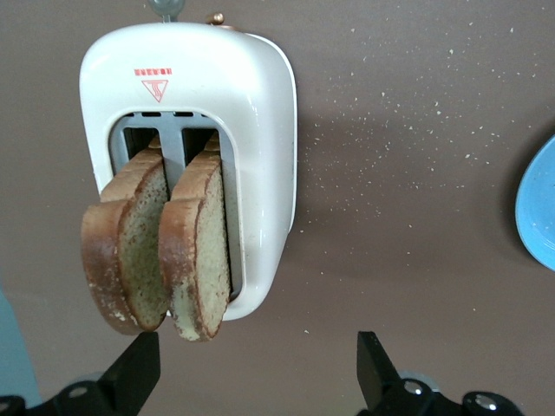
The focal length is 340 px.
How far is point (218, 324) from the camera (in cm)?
22.6
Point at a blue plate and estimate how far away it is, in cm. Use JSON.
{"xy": [536, 190], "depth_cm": 34.2}
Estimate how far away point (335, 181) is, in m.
0.382
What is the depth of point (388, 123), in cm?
34.9
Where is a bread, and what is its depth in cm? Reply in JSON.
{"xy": [120, 225], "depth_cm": 17.8}
